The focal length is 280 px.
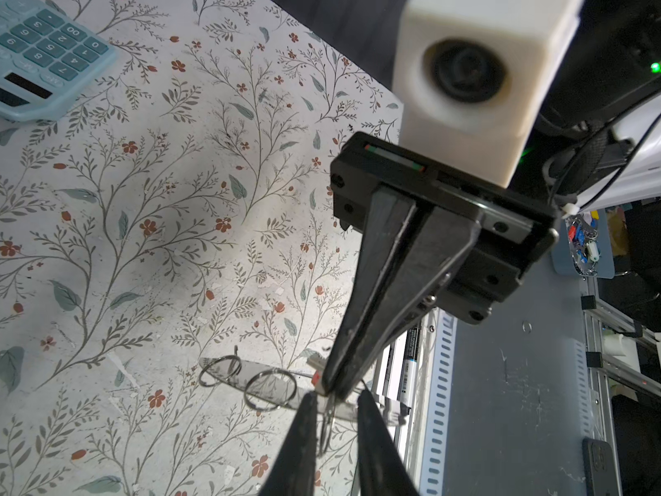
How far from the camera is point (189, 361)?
0.292m

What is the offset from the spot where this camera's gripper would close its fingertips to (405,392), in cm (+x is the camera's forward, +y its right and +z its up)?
(28.3, 10.0, -13.3)

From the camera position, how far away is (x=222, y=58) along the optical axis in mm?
398

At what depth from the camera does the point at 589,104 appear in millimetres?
135

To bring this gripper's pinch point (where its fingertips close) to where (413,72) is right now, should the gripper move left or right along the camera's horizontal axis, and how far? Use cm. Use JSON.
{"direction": "right", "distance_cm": 2.0}

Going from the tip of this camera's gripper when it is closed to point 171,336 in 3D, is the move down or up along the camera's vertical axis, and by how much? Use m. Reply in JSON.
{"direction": "down", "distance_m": 0.034}

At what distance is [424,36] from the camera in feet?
0.205

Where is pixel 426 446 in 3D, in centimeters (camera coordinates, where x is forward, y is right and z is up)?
(37.6, 13.2, -25.2)

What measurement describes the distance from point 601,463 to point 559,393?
0.451ft

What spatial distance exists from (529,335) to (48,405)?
679 mm

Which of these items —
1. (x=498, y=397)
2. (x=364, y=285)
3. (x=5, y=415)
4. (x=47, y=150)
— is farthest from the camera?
(x=498, y=397)

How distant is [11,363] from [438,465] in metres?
0.474

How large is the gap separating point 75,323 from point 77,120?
0.201 m

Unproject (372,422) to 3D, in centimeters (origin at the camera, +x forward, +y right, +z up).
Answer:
(7.7, 1.2, -4.5)

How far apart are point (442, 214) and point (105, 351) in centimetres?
31.7

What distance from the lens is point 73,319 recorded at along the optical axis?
26.3cm

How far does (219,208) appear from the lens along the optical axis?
0.344m

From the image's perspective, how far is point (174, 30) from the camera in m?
0.379

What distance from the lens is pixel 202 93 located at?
1.222 feet

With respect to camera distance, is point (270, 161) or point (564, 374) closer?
point (270, 161)

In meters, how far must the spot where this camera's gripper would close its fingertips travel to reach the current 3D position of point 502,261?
0.095

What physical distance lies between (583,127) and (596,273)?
69.5 cm

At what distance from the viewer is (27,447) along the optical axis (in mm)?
231

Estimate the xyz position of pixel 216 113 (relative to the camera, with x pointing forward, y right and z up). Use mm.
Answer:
(374, -151, 167)

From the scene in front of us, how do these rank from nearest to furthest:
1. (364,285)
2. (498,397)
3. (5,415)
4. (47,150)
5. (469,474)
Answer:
1. (364,285)
2. (5,415)
3. (47,150)
4. (469,474)
5. (498,397)

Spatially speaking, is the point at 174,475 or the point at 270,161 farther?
the point at 270,161

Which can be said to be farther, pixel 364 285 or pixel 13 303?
pixel 13 303
